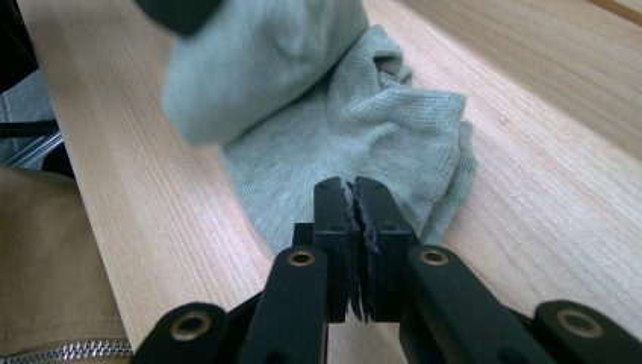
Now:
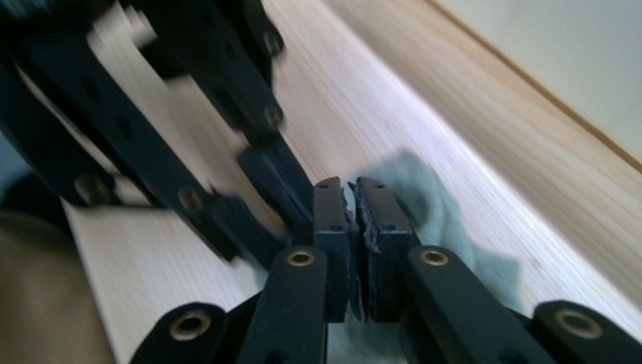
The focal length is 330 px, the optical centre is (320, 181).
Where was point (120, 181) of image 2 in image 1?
moved
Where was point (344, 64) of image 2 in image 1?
out of view
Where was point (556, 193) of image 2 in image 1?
[528, 54]
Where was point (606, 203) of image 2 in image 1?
[586, 55]
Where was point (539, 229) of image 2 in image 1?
[511, 91]
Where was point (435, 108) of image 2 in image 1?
out of view
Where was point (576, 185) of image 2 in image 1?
[551, 43]
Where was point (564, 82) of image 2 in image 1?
out of view
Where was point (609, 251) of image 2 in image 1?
[590, 99]
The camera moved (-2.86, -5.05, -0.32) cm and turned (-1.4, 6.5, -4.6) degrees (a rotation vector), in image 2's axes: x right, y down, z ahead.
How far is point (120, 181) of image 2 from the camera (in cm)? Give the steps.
Match in image 1: it moved, so can't triangulate
Depth ≈ 8.5 cm
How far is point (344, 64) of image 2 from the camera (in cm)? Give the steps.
Match in image 1: out of view, so can't triangulate
Depth ≈ 17.2 cm
